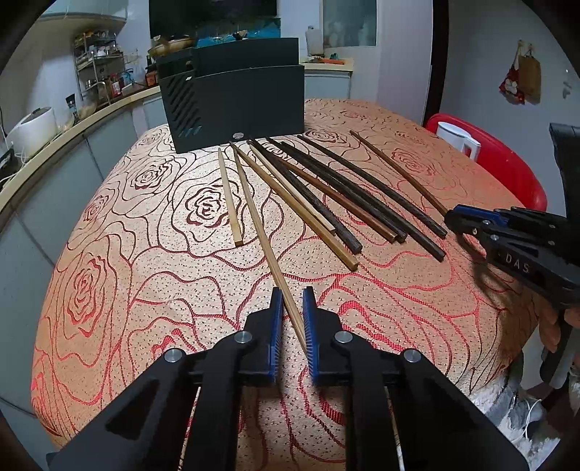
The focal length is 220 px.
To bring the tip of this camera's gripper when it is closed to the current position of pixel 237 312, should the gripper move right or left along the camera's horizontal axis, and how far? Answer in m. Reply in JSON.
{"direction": "left", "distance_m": 0.031}

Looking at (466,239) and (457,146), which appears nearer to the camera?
(466,239)

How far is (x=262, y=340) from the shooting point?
76 mm

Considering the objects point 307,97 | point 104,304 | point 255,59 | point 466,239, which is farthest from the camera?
point 307,97

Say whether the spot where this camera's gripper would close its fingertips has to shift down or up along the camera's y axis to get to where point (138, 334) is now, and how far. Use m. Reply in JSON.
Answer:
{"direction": "down", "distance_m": 0.026}

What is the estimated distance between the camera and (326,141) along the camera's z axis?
0.300m

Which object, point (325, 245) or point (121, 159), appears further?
point (121, 159)

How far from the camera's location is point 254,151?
27.5cm

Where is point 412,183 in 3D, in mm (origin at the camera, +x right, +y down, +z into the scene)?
(140, -64, 221)

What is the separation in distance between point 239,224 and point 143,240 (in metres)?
0.092

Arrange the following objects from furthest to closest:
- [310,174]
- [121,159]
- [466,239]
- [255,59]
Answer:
1. [121,159]
2. [255,59]
3. [310,174]
4. [466,239]

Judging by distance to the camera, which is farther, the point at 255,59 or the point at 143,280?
the point at 255,59

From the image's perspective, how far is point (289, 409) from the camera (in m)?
0.084

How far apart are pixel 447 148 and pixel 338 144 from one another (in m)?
0.239

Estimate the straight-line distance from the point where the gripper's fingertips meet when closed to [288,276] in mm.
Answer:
17

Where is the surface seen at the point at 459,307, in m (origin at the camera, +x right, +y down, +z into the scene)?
(0.117, 0.046, 0.115)

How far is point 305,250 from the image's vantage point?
6.19 inches

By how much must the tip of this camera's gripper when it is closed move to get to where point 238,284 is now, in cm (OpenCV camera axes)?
(-3.3, -0.7, 0.9)

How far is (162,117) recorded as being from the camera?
2.944ft

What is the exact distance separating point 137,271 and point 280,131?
0.279m

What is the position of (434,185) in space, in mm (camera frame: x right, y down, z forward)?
(174, -66, 222)

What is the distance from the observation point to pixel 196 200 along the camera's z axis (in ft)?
0.674

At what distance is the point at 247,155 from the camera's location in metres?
0.268

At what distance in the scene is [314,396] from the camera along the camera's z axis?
0.089m

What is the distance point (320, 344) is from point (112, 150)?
3.578ft

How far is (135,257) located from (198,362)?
0.136 metres

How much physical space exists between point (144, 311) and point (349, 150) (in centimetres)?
29.2
